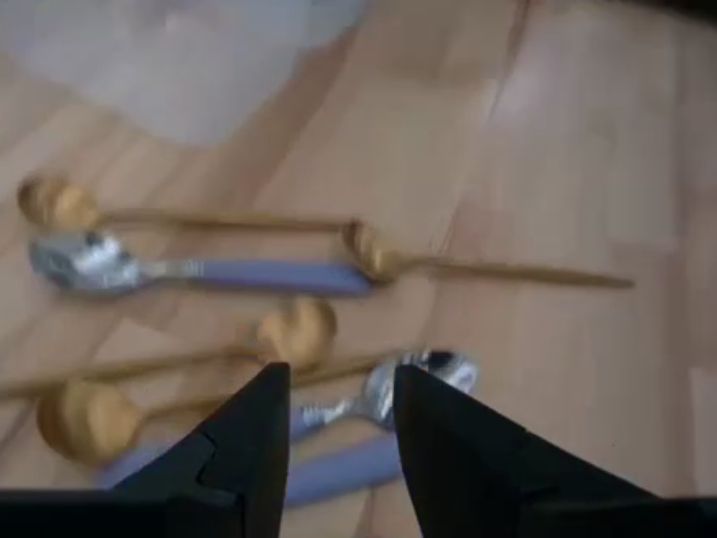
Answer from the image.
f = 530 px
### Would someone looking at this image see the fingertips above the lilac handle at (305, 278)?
no

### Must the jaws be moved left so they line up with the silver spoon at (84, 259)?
yes

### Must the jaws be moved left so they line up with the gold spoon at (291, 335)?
yes

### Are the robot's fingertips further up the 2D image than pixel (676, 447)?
yes

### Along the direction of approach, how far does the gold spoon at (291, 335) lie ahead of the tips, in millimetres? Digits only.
130

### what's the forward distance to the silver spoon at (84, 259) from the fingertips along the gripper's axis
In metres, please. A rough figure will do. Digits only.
0.14

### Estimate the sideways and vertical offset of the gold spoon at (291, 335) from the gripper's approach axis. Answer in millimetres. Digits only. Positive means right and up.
(-15, -44)

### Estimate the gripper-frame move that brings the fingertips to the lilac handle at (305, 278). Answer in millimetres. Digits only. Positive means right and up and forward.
(-8, -28, 165)

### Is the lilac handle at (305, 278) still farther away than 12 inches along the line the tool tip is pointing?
no

